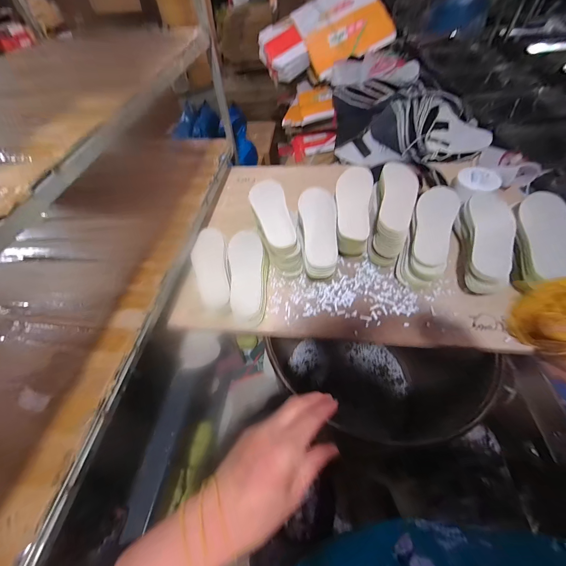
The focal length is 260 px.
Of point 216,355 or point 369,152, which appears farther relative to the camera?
point 369,152

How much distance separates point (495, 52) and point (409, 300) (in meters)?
2.20

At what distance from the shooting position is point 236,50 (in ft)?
6.90

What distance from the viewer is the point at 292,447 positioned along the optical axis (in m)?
0.20

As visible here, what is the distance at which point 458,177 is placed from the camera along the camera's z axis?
72.9 centimetres

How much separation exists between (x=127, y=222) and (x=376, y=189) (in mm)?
713

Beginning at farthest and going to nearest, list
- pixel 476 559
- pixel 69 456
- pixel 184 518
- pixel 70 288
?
pixel 70 288 > pixel 69 456 > pixel 476 559 > pixel 184 518

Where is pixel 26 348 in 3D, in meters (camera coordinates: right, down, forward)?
(-0.480, 0.124, 0.488)

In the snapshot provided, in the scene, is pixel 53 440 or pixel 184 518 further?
pixel 53 440

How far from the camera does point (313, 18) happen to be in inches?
43.02

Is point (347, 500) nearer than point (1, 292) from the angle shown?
No

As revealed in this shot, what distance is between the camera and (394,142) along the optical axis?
33.38 inches

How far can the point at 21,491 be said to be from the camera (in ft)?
1.16

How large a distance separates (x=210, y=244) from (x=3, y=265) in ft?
1.55

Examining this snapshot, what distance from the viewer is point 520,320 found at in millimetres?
227

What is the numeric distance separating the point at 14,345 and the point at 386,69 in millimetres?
1338

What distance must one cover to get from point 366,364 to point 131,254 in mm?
966

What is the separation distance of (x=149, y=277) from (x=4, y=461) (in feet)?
1.18

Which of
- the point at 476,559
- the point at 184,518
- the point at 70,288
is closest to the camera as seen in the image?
the point at 184,518

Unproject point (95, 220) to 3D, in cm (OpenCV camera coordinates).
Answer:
(-52.2, -17.3, 72.3)

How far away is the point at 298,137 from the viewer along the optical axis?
1.14 meters

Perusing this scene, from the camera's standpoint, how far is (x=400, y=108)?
2.750 feet

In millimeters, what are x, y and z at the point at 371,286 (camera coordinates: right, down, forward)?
(202, 9, 602)
